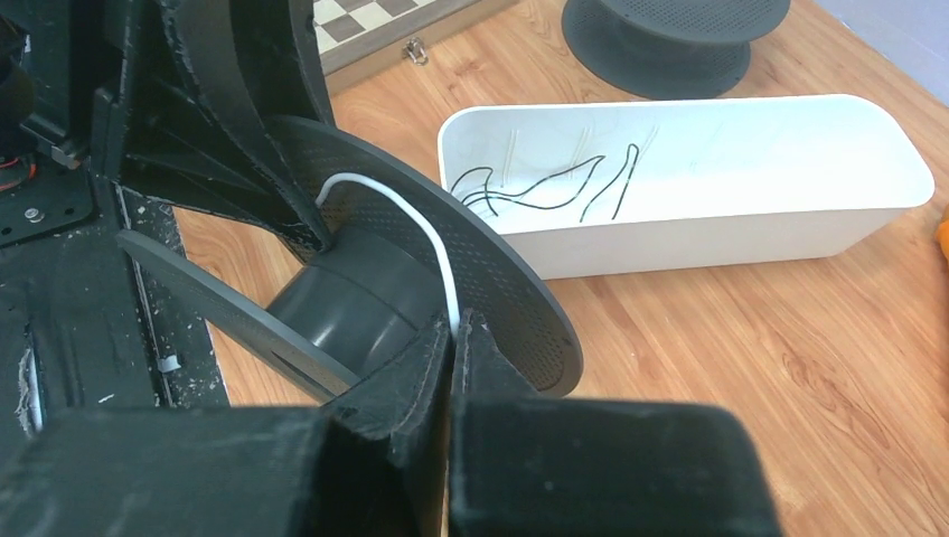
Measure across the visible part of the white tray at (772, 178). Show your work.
Actual span ≈ 12.0 cm
Edges: (684, 102), (689, 266)
Span in pixels = √((689 - 684)² + (266 - 102)²) = 164 px
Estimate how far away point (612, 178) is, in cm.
40.4
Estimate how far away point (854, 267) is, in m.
0.382
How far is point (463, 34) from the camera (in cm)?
48.2
